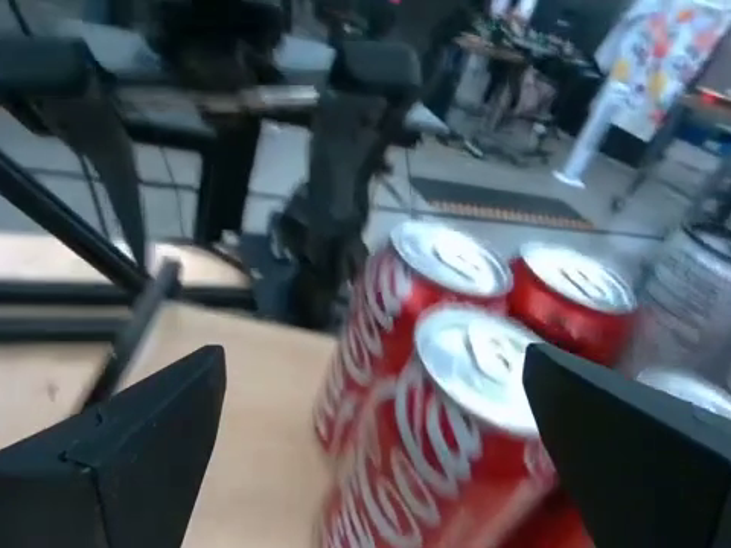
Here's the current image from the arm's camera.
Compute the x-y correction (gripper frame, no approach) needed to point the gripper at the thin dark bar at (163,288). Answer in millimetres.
Go 111 mm to the left and 52 mm down.
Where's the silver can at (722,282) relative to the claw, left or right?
Right, I think.
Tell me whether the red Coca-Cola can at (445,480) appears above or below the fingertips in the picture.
The red Coca-Cola can at (445,480) appears below the fingertips in the picture.
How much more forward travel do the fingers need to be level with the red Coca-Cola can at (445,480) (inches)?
0.4 in or so.
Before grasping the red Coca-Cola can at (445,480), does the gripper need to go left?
no
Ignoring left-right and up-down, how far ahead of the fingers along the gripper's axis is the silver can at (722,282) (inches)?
Approx. 3.4 in.
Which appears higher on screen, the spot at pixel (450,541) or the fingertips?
In the image, the fingertips appear higher than the spot at pixel (450,541).
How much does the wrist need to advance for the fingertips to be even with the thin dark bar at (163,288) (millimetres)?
Still 171 mm.
